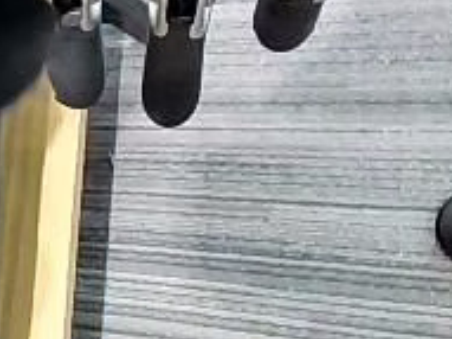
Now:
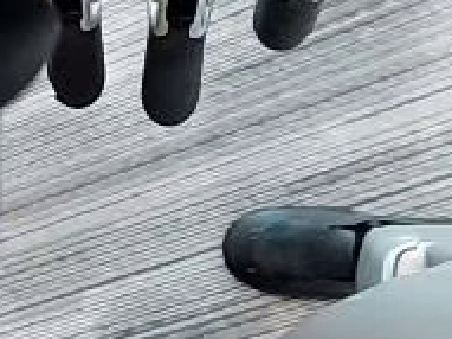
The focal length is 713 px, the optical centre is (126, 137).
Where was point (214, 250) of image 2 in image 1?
[428, 210]
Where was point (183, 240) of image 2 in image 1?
[399, 190]
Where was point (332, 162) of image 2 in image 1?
out of view
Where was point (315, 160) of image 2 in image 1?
out of view
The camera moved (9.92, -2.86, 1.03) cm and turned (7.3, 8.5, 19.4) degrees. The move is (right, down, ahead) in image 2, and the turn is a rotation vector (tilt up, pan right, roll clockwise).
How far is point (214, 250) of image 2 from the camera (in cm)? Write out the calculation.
In image 1: (428, 210)
Lens distortion: small
With the camera's turn undone = (428, 210) rotated by (-7.3, -8.5, -19.4) degrees = (336, 212)
Shift in x = 336 - 214 = 122 px
Pixels from centre = 336 - 126 = 210 px
Depth = (focal length * move right - pixels from centre * move ahead) / shift = (713 * 9.92 - 210 * 1.03) / 122 = (7072.96 - 216.3) / 122 = 6856.66 / 122 = 56.2 cm
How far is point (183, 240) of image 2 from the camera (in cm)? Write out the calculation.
In image 1: (399, 190)
Lens distortion: small
With the camera's turn undone = (399, 190) rotated by (-7.3, -8.5, -19.4) degrees = (304, 203)
Shift in x = 304 - 183 = 121 px
Pixels from centre = 304 - 126 = 178 px
Depth = (focal length * move right - pixels from centre * move ahead) / shift = (713 * 9.92 - 178 * 1.03) / 121 = (7072.96 - 183.34) / 121 = 6889.62 / 121 = 56.9 cm
